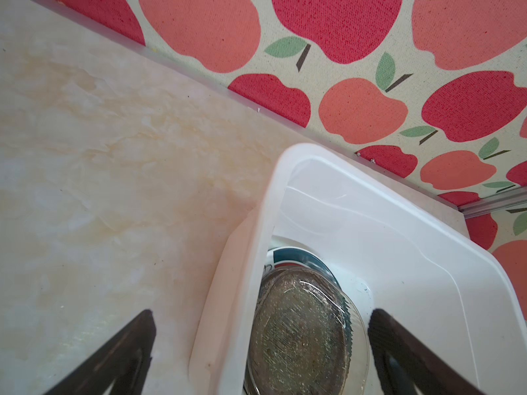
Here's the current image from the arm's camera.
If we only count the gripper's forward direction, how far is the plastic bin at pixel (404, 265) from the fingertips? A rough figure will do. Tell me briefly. 18 centimeters from the fingertips.
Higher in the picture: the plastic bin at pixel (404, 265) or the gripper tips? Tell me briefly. In the picture, the plastic bin at pixel (404, 265) appears higher than the gripper tips.
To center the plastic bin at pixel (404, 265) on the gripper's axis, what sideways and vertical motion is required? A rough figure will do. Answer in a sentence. It's 21 centimeters to the right and 14 centimeters down.
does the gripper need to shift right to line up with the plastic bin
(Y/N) Y
